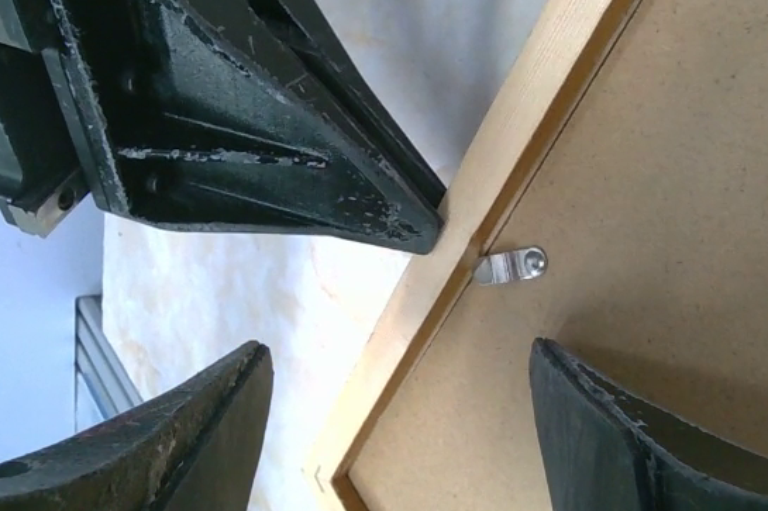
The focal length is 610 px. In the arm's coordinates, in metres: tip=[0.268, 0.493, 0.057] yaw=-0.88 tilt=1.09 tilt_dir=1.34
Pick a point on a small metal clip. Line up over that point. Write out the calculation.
Small metal clip: at (515, 265)
Spot straight below the gripper: (480, 338)
Error right in the picture ≈ 0.014 m
Error up in the picture ≈ 0.021 m
Picture right, in the arm's axes = (cos(yaw), sin(yaw)) = (cos(-0.88), sin(-0.88)) = (0.637, -0.771)
Picture up, in the arm's axes = (-sin(yaw), cos(yaw)) = (0.771, 0.637)
Move = error right * picture right + error up * picture up = 0.014 * (0.637, -0.771) + 0.021 * (0.771, 0.637) = (0.025, 0.003) m
New position = tip + move = (0.268, 0.493) + (0.025, 0.003) = (0.293, 0.496) m
Distance to move = sqrt(0.025^2 + 0.003^2) = 0.025 m
Lined up already (within 0.02 m)? 0.025 >= 0.02, so no
